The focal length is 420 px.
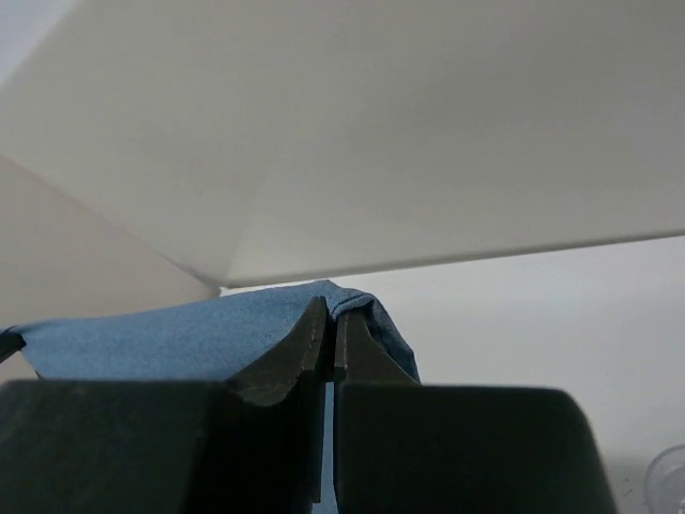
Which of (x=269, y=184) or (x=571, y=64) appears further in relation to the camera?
(x=269, y=184)

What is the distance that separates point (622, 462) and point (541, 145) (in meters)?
0.336

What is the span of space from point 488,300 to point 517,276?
0.053 metres

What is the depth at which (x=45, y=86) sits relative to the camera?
0.520 metres

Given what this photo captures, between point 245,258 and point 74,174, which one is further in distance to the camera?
point 245,258

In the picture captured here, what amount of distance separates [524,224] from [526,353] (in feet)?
0.563

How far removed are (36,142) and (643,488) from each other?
897mm

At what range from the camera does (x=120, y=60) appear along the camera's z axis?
460 mm

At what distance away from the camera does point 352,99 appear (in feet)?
1.459

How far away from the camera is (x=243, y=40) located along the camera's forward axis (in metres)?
0.408

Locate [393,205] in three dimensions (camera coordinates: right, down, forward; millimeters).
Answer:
(58, -69, 592)

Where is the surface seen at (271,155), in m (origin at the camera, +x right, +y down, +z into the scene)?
(-0.106, -0.129, 0.553)

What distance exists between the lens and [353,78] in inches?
16.63

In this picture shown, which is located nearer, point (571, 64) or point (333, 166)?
point (571, 64)

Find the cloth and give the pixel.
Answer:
(194,333)

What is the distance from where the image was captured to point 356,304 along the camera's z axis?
130 mm

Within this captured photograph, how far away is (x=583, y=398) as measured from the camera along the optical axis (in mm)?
471

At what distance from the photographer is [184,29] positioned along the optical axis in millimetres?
408
